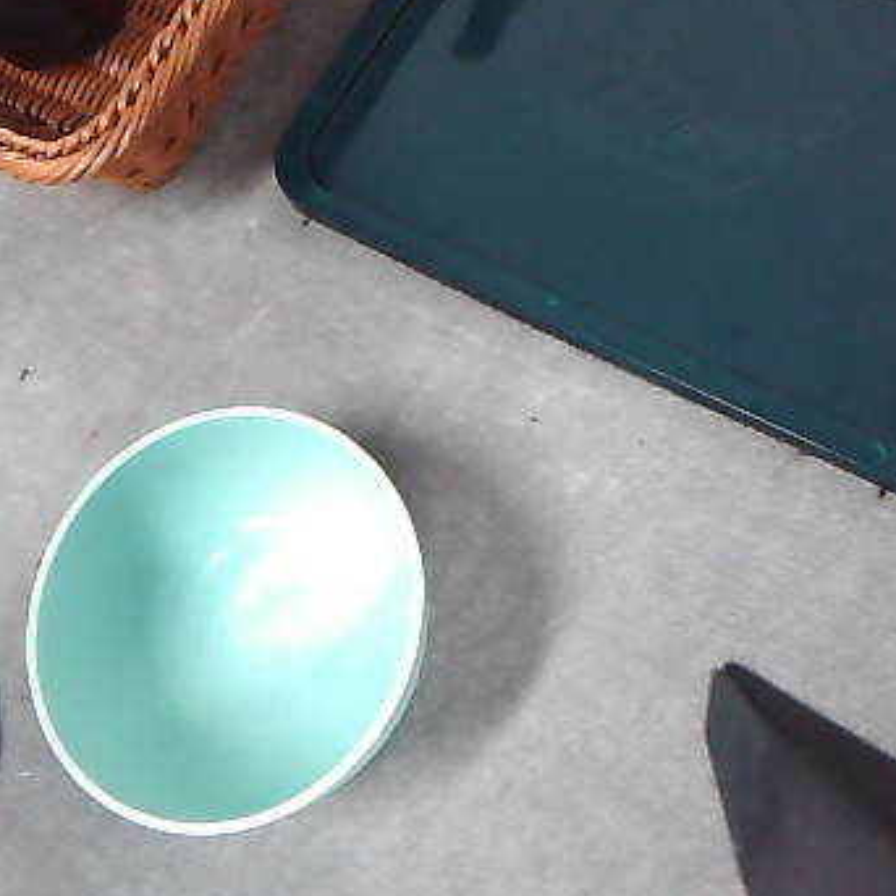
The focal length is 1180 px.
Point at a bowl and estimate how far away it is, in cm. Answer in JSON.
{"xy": [224, 637], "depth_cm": 38.4}
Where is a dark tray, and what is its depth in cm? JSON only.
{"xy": [837, 189], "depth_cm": 37.1}
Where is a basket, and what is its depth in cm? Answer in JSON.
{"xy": [119, 113], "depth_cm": 39.9}
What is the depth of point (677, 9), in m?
0.414
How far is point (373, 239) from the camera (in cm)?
41.7
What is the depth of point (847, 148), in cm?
37.6
